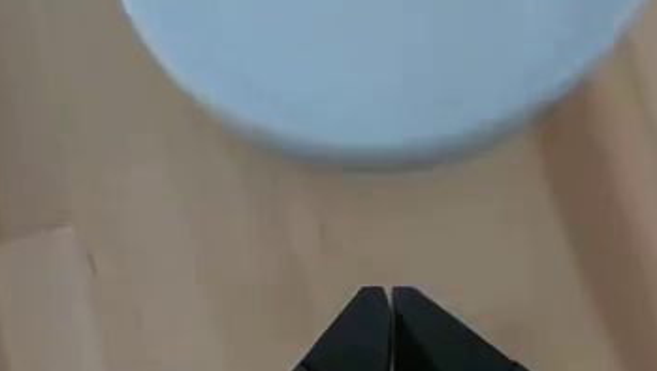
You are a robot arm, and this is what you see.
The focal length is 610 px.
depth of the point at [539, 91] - 15 centimetres
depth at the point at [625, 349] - 25 centimetres
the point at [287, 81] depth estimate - 17 centimetres
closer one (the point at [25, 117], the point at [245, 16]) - the point at [245, 16]
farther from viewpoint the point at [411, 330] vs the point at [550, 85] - the point at [550, 85]
